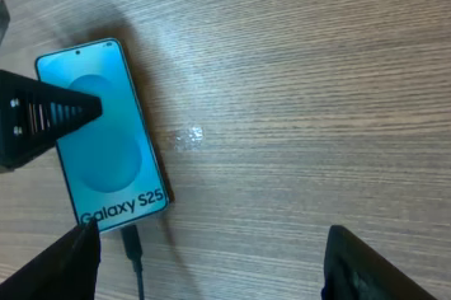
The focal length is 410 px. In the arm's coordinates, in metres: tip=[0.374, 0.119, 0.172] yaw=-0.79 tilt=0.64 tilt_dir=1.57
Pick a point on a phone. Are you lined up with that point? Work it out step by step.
Phone: at (116, 184)
Where the gripper would land if lowered straight down: (351, 152)
Error right in the image ~ -0.166 m
Error up in the image ~ -0.033 m
Image right, in the arm's axes = (cos(yaw), sin(yaw)) = (cos(-0.79), sin(-0.79)) = (0.704, -0.710)
Image up, in the arm's axes = (-sin(yaw), cos(yaw)) = (0.710, 0.704)
Move = error right * image right + error up * image up = -0.166 * (0.704, -0.710) + (-0.033) * (0.710, 0.704) = (-0.140, 0.095) m
Target = tip + move = (0.374, 0.119) + (-0.140, 0.095) = (0.234, 0.214) m
Length of the move = sqrt((-0.140)**2 + 0.095**2) = 0.169 m
Lined up (within 0.02 m)? 0.169 >= 0.02, so no
